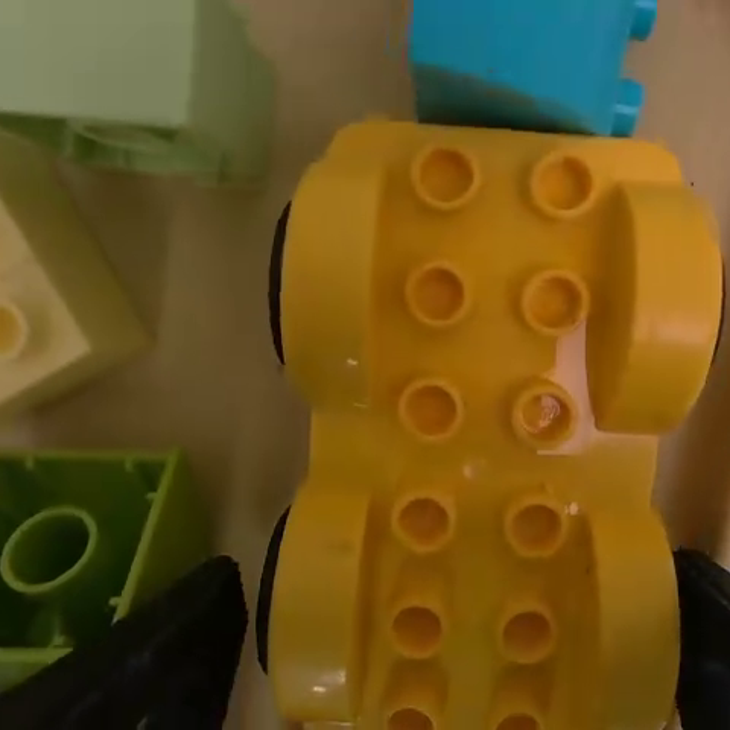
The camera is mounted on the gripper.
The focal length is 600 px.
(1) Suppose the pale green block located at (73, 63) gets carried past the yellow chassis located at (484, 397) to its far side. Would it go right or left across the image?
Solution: right
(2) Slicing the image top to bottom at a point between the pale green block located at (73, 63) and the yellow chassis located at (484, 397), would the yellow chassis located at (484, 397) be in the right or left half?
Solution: right
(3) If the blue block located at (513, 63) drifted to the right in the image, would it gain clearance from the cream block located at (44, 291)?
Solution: yes
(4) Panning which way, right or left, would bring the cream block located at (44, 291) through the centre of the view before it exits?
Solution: left
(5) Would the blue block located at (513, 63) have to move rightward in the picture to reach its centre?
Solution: no
